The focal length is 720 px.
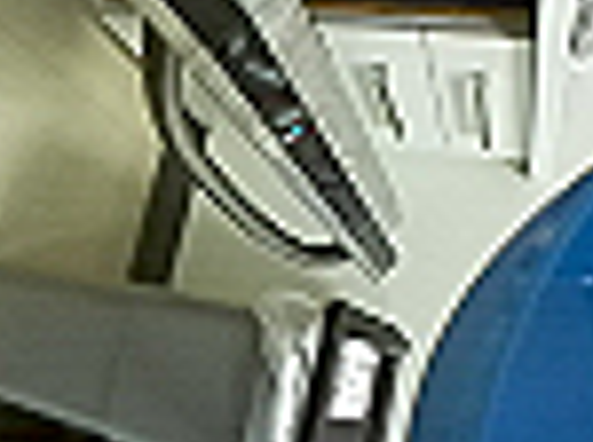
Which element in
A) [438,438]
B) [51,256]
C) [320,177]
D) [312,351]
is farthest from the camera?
[51,256]

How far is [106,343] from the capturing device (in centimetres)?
103.6

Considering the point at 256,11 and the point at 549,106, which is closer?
the point at 256,11

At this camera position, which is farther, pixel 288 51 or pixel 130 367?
pixel 130 367

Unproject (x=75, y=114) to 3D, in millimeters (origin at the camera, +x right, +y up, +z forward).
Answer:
(-423, 204, 1360)

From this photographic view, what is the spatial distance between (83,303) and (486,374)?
100.4 cm

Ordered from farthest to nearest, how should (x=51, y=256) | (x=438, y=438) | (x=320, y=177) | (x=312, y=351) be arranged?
(x=51, y=256) > (x=312, y=351) > (x=320, y=177) > (x=438, y=438)

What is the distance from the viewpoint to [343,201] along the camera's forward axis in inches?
27.25

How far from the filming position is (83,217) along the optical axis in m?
1.430

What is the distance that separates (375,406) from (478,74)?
53.0 centimetres

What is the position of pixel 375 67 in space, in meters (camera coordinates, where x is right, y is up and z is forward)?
(0.130, 0.256, 1.188)

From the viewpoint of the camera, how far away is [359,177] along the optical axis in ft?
2.268

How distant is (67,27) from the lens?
1303 mm

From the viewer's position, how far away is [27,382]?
3.551ft

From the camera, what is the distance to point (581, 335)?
0.694 feet

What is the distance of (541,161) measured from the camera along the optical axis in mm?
1281

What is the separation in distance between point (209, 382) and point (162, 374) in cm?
7.6

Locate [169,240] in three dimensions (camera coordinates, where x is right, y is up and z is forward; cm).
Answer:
(-28.6, -4.5, 161.7)

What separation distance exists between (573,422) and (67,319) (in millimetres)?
968

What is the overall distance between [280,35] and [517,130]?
875mm

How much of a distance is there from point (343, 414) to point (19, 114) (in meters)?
0.747

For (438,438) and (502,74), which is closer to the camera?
(438,438)

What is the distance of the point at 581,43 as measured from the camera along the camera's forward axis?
4.415 feet
